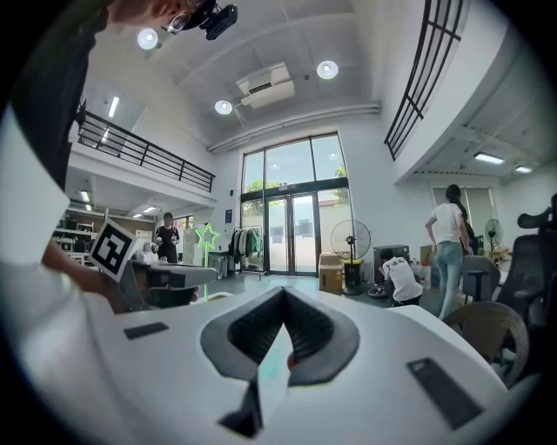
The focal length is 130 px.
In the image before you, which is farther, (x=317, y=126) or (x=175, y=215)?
(x=175, y=215)

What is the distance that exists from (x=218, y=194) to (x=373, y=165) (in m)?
5.366

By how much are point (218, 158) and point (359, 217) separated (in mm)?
5722

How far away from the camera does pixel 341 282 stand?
2448 millimetres

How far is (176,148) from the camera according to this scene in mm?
3404

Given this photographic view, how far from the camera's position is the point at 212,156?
16.395ft

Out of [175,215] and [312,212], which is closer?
[312,212]

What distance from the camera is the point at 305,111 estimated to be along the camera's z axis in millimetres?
3841

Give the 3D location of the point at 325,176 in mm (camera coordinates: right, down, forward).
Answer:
(1367, -1279, 3813)

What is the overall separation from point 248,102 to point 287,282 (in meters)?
5.529

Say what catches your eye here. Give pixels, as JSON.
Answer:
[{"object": "star stick", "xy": [207, 237]}]

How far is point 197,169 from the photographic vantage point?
4328 mm

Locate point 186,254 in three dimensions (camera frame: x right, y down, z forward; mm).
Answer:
(-3593, 1376, 4298)

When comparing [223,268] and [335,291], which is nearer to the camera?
[335,291]

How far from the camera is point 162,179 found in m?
2.907

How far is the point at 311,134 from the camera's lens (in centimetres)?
403.9

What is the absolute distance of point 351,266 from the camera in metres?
2.646

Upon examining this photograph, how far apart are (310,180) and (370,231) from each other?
2272mm
